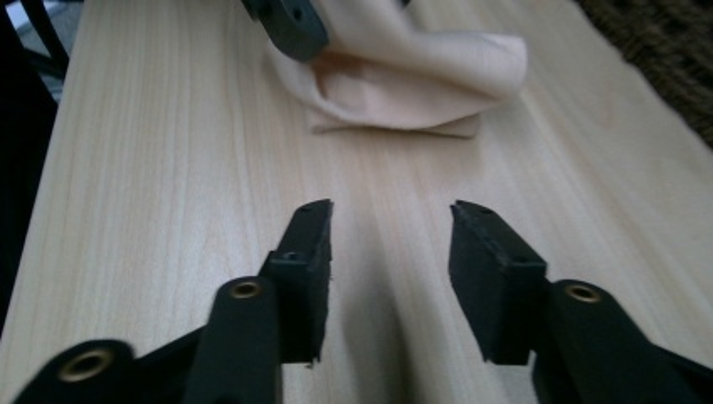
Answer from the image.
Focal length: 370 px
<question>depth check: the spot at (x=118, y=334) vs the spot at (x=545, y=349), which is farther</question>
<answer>The spot at (x=118, y=334)</answer>
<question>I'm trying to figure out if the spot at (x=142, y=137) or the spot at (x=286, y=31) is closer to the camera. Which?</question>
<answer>The spot at (x=286, y=31)</answer>
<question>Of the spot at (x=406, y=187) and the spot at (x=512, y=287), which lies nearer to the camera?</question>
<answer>The spot at (x=512, y=287)</answer>
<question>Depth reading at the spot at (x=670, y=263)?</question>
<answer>Approximately 12.5 centimetres</answer>
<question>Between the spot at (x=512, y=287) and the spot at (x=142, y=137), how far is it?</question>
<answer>Approximately 15.8 centimetres</answer>
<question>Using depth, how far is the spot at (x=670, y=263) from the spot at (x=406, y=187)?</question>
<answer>Approximately 9.4 centimetres</answer>
